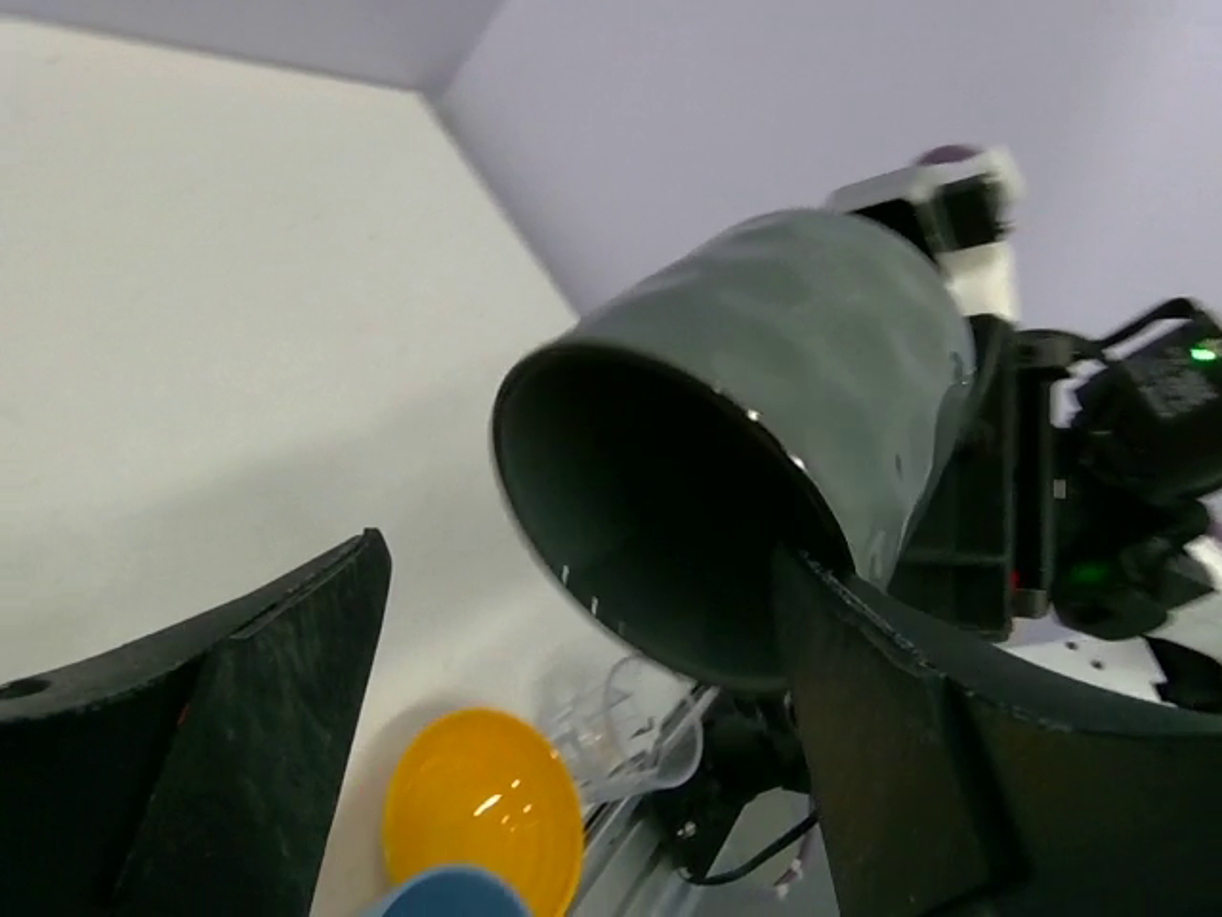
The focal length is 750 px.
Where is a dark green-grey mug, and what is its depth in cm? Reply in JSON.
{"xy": [766, 396], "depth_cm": 12.3}
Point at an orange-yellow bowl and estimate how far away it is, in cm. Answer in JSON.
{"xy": [482, 793], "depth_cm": 43.6}
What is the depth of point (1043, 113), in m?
0.618
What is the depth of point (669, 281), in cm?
14.7
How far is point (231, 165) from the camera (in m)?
0.603
